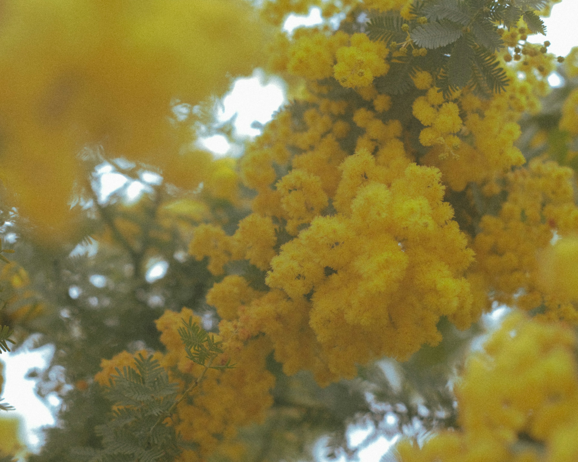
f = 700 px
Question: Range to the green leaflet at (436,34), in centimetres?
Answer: 33.3 cm

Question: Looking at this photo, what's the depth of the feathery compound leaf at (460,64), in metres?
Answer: 0.342 m

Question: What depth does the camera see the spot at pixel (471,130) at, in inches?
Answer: 14.5 in

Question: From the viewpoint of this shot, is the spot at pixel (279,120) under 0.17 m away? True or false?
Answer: False

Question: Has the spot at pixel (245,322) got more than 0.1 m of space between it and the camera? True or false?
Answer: True

